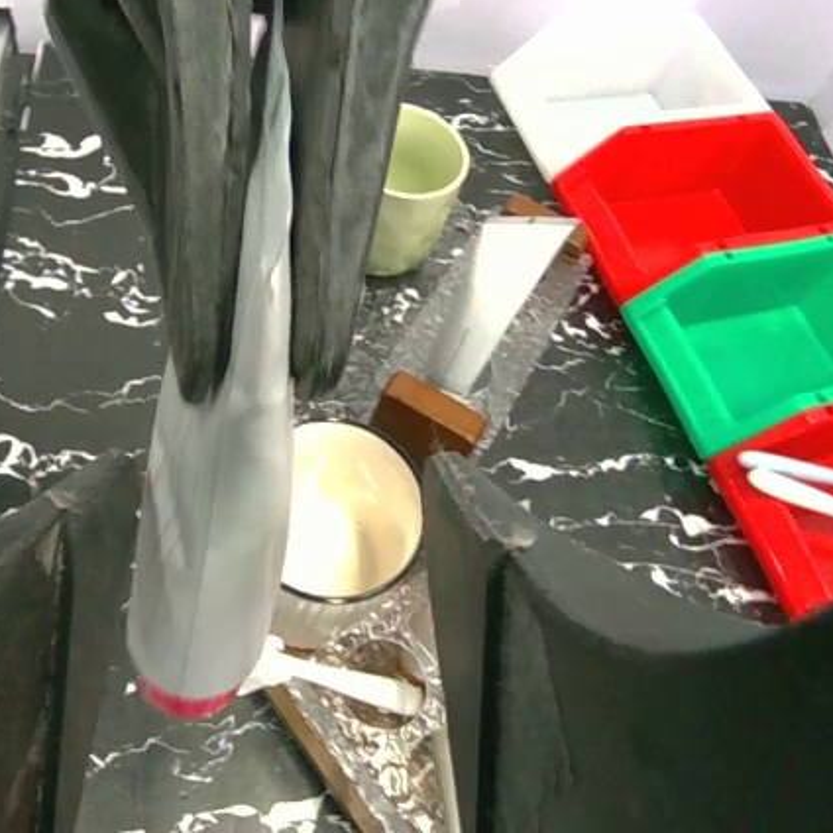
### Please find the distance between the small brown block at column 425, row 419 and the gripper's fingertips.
Distance from the claw tips to the small brown block at column 425, row 419 is estimated at 32.5 cm.

